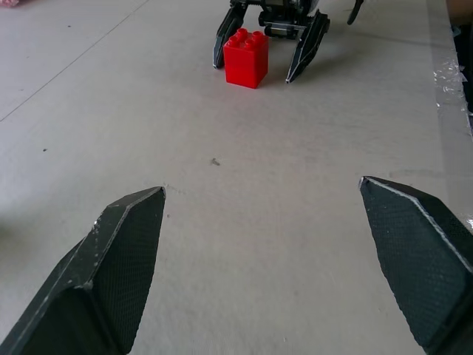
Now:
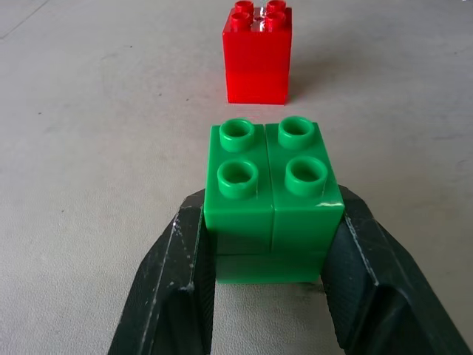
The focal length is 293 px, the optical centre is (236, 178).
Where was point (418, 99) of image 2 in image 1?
[327, 100]
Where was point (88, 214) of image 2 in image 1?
[143, 119]
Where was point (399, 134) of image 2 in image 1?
[300, 116]
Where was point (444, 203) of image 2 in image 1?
[290, 148]
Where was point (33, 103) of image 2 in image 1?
[134, 63]
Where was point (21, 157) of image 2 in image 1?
[123, 89]
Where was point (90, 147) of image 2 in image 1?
[153, 91]
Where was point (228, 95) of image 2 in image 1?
[227, 78]
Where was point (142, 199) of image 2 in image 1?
[166, 117]
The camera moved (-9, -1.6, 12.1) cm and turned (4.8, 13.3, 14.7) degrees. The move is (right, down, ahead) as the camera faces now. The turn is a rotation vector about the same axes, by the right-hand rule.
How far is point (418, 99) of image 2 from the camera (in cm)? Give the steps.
In image 1: (327, 100)
Lens distortion: small
With the camera's turn undone = (327, 100) rotated by (-4.8, -13.3, -14.7) degrees = (238, 117)
Shift in x = 238 - 418 = -180 px
Pixels from centre = 238 - 236 = 2 px
Depth = (focal length * move right - pixels from centre * move ahead) / shift = (293 * (-9) - 2 * 12.1) / (-180) = (-2637 - 24.2) / (-180) = -2661.2 / (-180) = 14.8 cm
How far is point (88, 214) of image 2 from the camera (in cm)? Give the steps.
In image 1: (143, 119)
Lens distortion: small
With the camera's turn undone = (143, 119) rotated by (-4.8, -13.3, -14.7) degrees = (52, 176)
Shift in y = 176 - 214 = -38 px
Pixels from centre = 176 - 178 = -2 px
Depth = (focal length * move down - pixels from centre * move ahead) / shift = (293 * (-1.6) - (-2) * 12.1) / (-38) = (-468.8 - (-24.2)) / (-38) = -444.6 / (-38) = 11.7 cm
